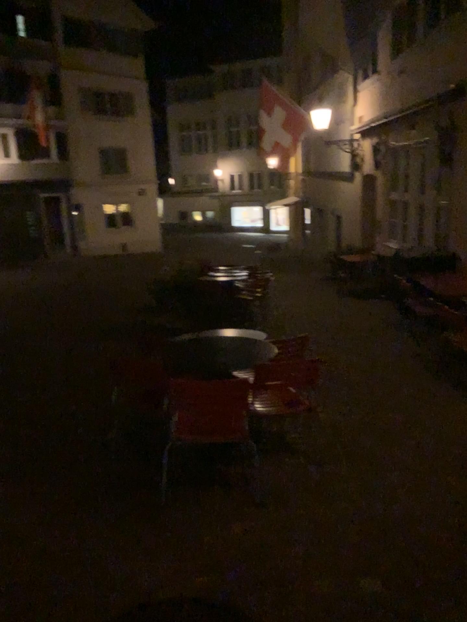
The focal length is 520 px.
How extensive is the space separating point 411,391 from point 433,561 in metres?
2.30

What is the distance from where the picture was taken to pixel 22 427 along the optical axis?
154 inches

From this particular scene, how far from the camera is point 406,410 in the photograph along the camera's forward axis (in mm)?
4109

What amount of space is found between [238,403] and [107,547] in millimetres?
997

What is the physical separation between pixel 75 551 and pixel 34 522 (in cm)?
38

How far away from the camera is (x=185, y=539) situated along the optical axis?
100 inches

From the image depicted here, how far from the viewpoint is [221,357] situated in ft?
10.3

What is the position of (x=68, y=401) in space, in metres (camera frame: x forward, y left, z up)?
(4.46, 1.40, -0.83)

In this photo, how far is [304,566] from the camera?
92.2 inches

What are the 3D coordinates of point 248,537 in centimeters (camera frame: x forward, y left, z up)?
(256, -8, -114)

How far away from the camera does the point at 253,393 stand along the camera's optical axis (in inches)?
124

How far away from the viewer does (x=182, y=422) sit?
2986 millimetres

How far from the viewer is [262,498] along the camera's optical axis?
9.57ft

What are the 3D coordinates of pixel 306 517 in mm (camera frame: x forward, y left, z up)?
(2725, -387, -1116)

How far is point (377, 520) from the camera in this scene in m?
2.69

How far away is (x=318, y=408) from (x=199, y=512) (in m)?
1.74
